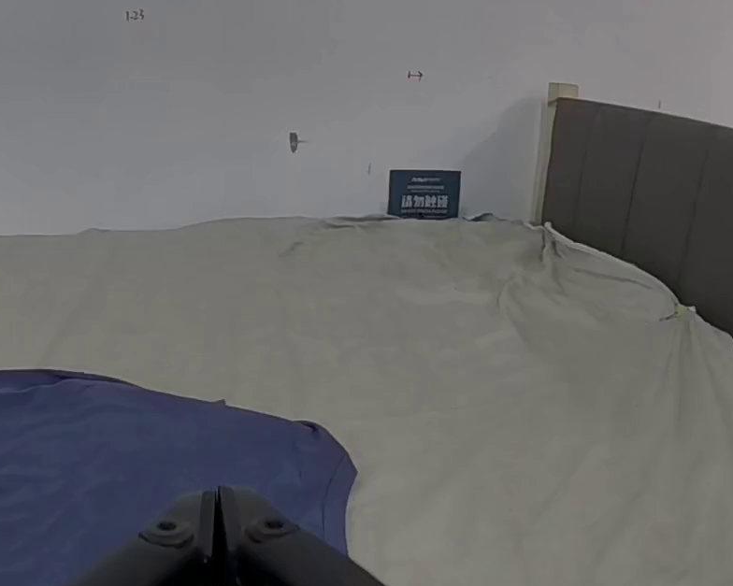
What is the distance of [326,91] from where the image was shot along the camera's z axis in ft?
3.62

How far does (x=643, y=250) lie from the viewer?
0.87 m

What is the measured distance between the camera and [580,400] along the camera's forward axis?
566 mm

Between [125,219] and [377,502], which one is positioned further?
[125,219]

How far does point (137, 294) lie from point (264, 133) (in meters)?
0.53

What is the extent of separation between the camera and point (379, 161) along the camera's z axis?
1192mm

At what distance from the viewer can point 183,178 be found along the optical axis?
43.11 inches

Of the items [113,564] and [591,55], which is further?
[591,55]

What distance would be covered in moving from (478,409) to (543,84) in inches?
37.99

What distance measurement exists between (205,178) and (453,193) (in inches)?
23.00

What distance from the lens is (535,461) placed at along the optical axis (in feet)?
1.58

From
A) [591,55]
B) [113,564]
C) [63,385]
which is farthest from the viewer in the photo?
[591,55]

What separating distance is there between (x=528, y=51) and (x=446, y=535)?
113.1 centimetres

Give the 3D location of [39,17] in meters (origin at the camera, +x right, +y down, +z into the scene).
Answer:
(-0.666, -0.596, 0.875)

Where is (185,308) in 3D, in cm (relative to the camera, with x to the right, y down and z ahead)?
(-24.8, 2.3, 70.4)

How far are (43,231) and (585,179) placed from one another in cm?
119.0

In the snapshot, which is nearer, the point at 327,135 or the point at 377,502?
the point at 377,502

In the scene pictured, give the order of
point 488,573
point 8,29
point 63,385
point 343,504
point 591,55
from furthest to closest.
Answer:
point 591,55 → point 8,29 → point 63,385 → point 343,504 → point 488,573

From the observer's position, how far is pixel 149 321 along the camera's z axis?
2.174 ft

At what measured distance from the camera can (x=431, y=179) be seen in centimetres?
123.9

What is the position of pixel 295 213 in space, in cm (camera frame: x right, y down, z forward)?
(-15.7, -18.0, 118.8)

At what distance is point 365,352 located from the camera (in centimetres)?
63.8

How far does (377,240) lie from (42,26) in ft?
2.78
